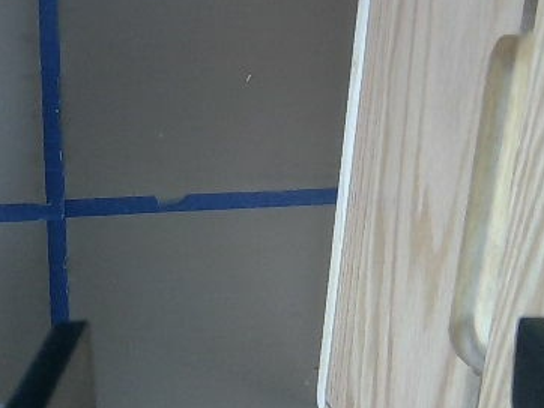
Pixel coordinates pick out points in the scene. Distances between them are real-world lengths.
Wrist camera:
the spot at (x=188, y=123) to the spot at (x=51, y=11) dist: 3.6 inches
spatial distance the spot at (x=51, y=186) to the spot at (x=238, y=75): 4.6 inches
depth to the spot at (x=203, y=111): 15.1 inches
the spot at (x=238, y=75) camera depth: 15.1 inches
